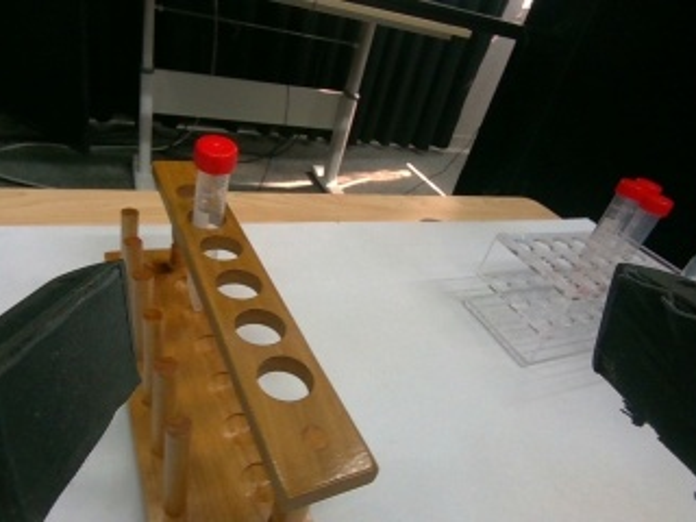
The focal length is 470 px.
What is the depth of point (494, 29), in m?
1.257
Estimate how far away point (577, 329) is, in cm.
42.1
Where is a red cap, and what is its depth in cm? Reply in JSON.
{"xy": [216, 146], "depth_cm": 23.6}
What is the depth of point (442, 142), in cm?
273.1
